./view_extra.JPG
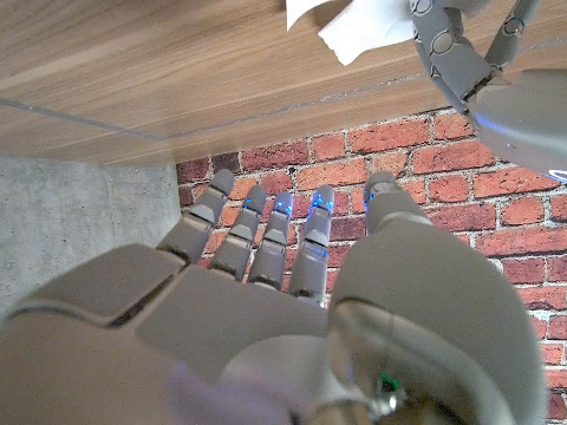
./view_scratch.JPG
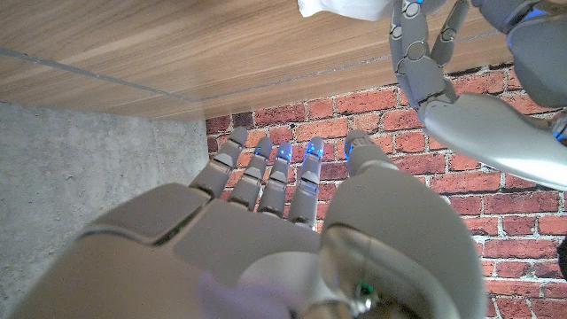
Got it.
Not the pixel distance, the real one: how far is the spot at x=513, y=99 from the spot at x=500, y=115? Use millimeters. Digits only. 671
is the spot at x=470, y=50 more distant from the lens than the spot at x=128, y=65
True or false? true
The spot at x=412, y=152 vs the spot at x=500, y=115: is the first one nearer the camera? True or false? false
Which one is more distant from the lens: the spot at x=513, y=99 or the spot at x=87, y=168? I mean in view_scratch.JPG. spot at x=513, y=99
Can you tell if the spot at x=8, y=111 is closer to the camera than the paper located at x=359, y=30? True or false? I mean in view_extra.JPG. false
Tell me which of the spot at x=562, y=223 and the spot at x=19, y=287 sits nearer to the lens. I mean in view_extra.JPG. spot at x=19, y=287
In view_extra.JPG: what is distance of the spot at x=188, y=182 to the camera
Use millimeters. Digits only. 829
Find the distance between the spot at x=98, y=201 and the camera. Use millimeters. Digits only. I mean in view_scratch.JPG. 508
